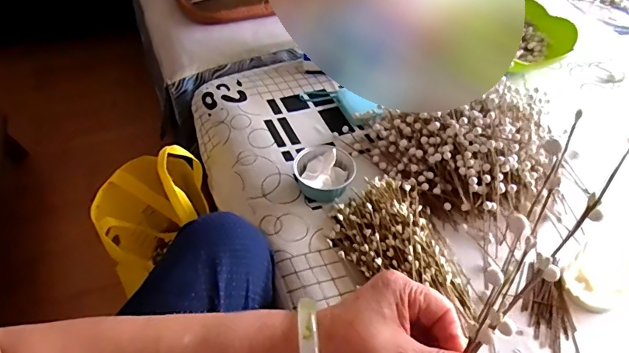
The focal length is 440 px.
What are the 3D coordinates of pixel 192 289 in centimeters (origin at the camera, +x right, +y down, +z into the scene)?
(-11.8, 10.9, 42.6)

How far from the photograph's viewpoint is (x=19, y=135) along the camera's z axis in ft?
3.536

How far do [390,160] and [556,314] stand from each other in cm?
27.6

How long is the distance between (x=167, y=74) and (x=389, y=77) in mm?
417

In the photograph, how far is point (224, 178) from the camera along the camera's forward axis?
656mm

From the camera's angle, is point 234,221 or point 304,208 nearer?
point 234,221

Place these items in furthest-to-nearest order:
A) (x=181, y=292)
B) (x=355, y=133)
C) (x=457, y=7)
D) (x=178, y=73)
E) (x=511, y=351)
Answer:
1. (x=457, y=7)
2. (x=178, y=73)
3. (x=355, y=133)
4. (x=511, y=351)
5. (x=181, y=292)

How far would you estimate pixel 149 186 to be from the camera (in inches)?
33.51

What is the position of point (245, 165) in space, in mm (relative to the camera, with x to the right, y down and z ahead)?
(-100, -16, 638)

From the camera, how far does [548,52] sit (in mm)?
781

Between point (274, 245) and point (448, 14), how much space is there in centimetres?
76.9

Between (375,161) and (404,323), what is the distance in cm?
36.0

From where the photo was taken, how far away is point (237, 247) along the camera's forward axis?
467 millimetres

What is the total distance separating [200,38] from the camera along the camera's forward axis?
2.664ft

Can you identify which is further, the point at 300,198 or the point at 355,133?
the point at 355,133

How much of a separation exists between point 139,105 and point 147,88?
7.7 cm

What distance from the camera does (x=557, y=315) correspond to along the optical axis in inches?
19.43

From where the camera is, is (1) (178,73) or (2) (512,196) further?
(1) (178,73)

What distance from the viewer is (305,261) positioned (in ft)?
1.731

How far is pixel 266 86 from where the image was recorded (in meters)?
0.753

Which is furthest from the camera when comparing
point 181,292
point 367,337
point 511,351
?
point 511,351

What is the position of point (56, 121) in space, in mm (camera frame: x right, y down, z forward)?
(-692, -148, 1187)

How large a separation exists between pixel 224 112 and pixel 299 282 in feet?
1.069
